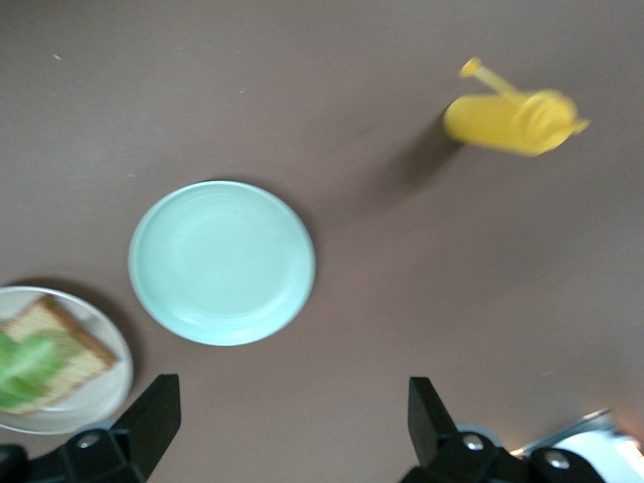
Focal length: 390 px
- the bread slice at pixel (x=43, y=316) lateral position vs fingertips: 30.3 centimeters to the left
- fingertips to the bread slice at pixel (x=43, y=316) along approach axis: 26.9 centimeters
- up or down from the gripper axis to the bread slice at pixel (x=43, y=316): down
